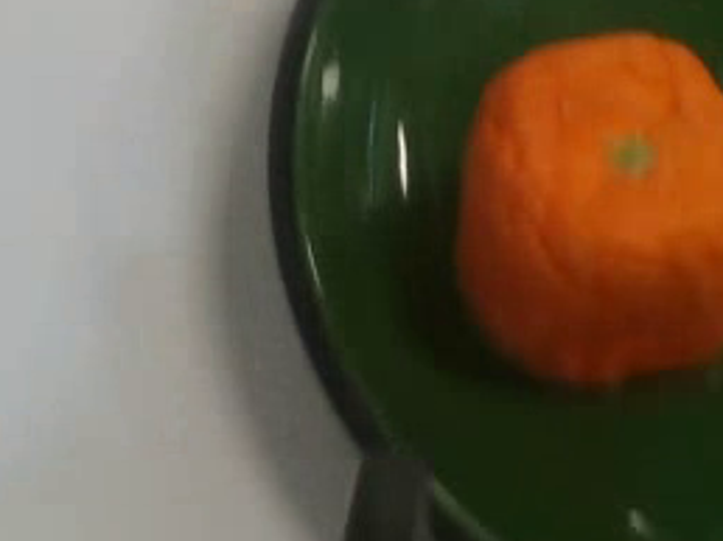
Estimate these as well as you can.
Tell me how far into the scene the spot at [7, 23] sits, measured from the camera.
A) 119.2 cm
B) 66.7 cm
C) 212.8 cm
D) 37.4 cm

D) 37.4 cm

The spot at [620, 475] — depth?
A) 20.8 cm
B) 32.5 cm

B) 32.5 cm

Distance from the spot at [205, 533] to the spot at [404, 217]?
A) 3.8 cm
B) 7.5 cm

B) 7.5 cm

